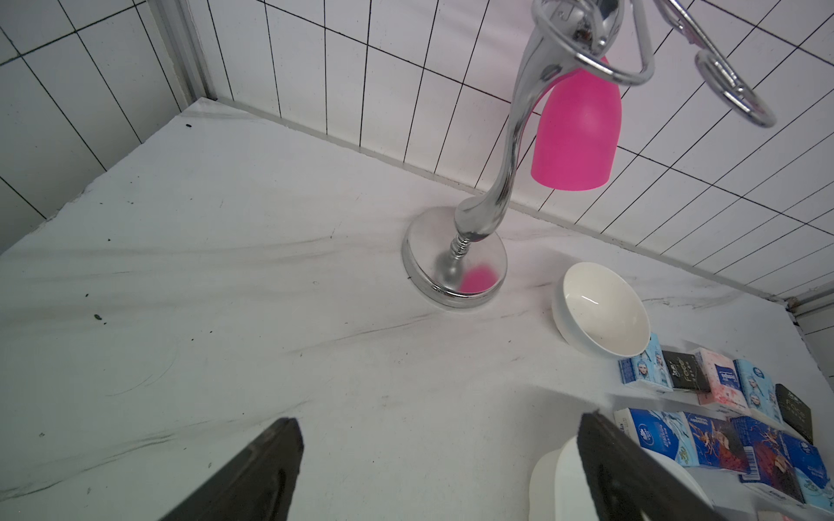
| wrist-cam vertical offset from the gripper's centerline to the pink cup seen at 574,131 | 0.067m up |
| closer to fingertips, the round white bowl seen at 599,311 vs the chrome stand seen at 455,270 | The chrome stand |
| the pink cup seen at 574,131 along-axis distance ahead of gripper | 0.228m |
